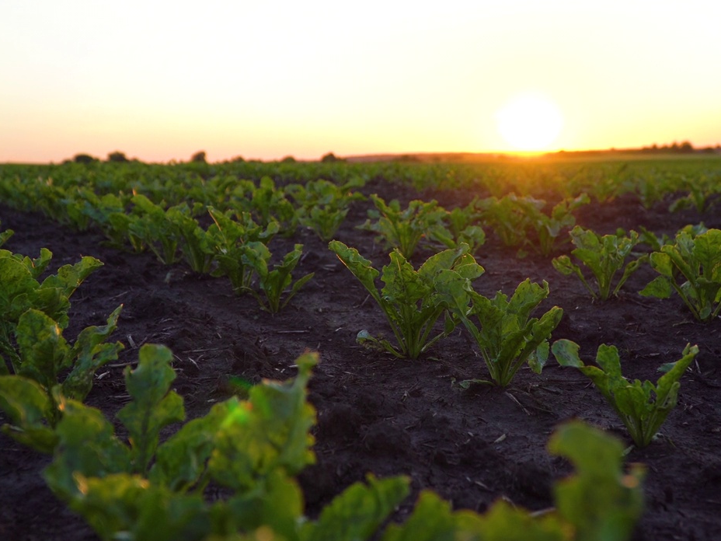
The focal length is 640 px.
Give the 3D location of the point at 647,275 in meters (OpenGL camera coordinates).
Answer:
(2.49, -0.04, -5.41)

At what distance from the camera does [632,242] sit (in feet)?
13.7

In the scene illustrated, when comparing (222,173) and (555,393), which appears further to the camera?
(222,173)

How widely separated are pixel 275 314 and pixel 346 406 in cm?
173

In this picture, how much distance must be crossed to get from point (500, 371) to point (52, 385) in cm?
181

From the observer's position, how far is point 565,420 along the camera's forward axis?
8.60 feet

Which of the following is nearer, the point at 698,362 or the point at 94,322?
the point at 698,362

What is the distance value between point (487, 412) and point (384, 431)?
607mm

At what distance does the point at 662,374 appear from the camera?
3.25 meters

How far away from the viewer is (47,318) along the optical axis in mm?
2234

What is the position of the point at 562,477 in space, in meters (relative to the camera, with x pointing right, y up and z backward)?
(0.68, -0.70, -2.12)

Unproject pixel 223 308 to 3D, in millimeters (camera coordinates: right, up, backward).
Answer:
(-891, -251, -4198)

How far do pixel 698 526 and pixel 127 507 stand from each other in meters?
1.63

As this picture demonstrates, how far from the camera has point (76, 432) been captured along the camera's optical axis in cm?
146

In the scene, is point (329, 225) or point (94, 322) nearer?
point (94, 322)

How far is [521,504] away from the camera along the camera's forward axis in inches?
78.7

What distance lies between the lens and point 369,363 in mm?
3272

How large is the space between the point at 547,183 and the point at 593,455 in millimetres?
13406

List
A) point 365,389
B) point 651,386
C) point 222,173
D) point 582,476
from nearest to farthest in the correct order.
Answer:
point 582,476, point 651,386, point 365,389, point 222,173

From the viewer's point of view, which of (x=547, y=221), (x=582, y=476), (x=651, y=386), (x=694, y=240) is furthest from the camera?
(x=547, y=221)

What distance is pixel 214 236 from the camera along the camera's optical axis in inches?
164

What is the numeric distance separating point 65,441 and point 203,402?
1309mm

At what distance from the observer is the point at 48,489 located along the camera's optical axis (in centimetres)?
210
